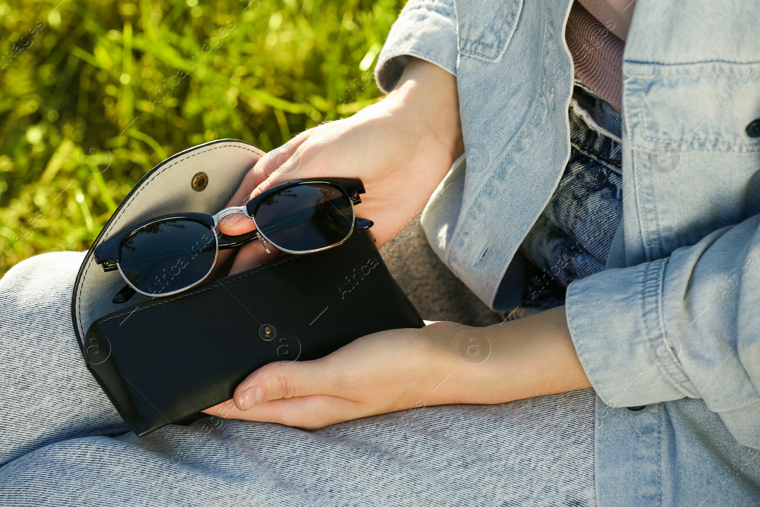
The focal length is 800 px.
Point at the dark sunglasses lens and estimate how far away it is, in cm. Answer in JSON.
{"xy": [168, 255], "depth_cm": 41.8}
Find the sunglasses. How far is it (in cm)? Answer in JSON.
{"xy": [202, 237], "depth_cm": 42.9}
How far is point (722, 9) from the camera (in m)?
0.375
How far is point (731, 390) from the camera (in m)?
0.370
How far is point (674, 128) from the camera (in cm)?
39.7
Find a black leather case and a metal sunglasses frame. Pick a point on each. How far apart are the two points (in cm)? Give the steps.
Black leather case: at (230, 324), depth ≈ 40.5 cm
Metal sunglasses frame: at (226, 242), depth ≈ 43.9 cm
Gap across the image ≈ 4.3 cm
Depth gap = 43.9 - 40.5 = 3.4 cm
Total distance = √(gap across the image² + depth gap²) = √(4.3² + 3.4²) = 5.5 cm
